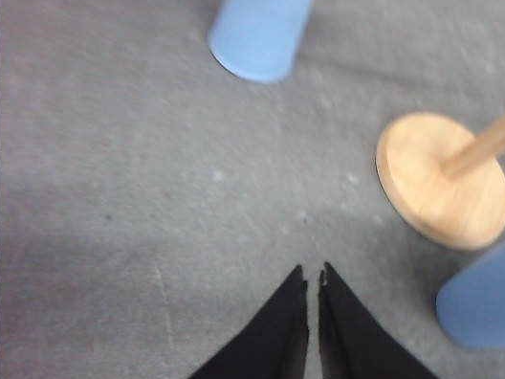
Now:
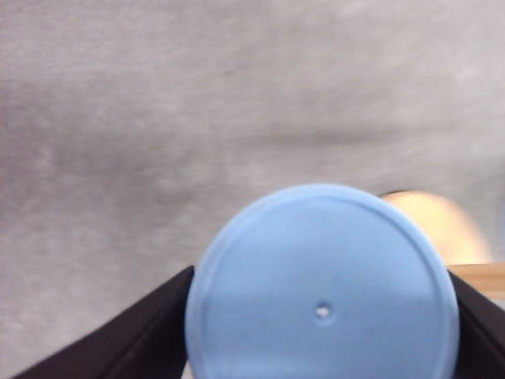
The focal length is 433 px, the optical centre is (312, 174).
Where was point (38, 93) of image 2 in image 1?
[196, 4]
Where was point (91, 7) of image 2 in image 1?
out of view
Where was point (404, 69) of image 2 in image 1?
[433, 49]
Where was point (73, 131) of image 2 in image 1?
[211, 24]
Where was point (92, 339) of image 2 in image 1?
on the gripper
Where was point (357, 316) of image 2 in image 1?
out of view
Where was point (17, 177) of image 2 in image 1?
[178, 35]
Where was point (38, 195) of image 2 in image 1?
[187, 45]
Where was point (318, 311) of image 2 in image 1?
out of view
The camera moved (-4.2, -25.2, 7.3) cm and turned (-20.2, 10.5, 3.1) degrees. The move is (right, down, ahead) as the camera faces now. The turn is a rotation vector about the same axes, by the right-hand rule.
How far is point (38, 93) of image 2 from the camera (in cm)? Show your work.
In image 1: (196, 4)
Lens distortion: small
With the camera's turn undone = (196, 4) rotated by (20.2, -10.5, -3.1) degrees = (43, -226)
Disparity in y = -226 - 93 = -319 px
Pixels from centre = -226 - 174 = -400 px
Depth = (focal length * move down - pixels from centre * move ahead) / disparity = (433 * (-25.2) - (-400) * 7.3) / (-319) = (-10911.6 - (-2920)) / (-319) = -7991.6 / (-319) = 25.1 cm
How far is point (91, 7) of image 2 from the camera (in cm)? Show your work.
In image 1: out of view, so can't triangulate
Depth by eye: about 27.8 cm
